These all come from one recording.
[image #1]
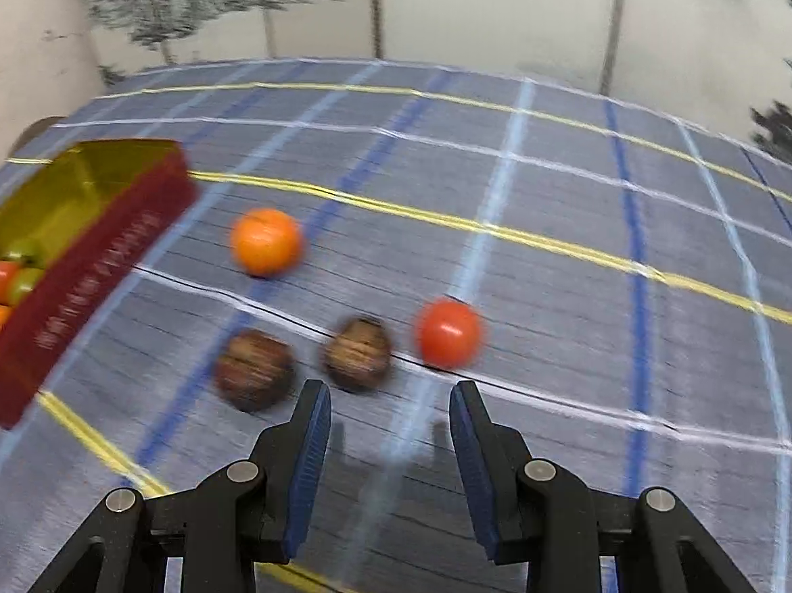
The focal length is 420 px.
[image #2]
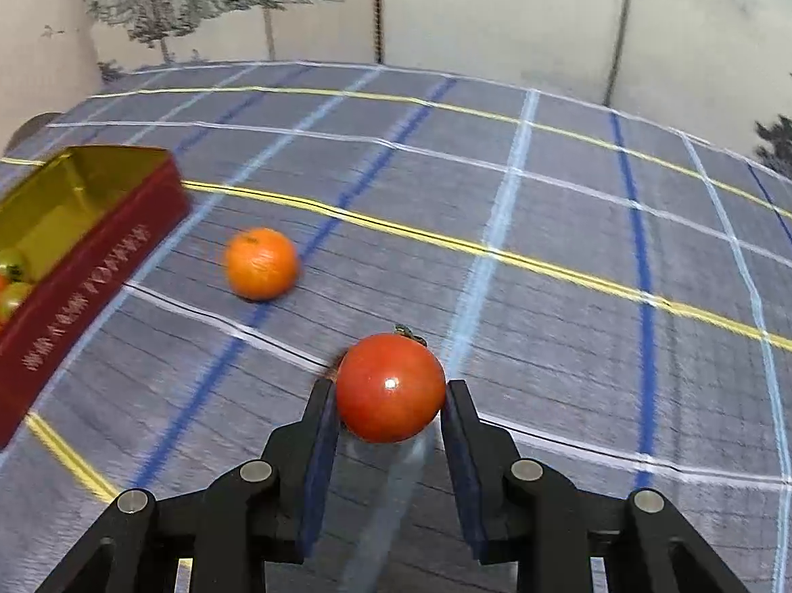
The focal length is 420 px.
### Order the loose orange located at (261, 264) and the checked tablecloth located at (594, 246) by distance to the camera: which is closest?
I'd say the loose orange.

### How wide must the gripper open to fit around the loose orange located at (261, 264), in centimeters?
The loose orange located at (261, 264): about 4 cm.

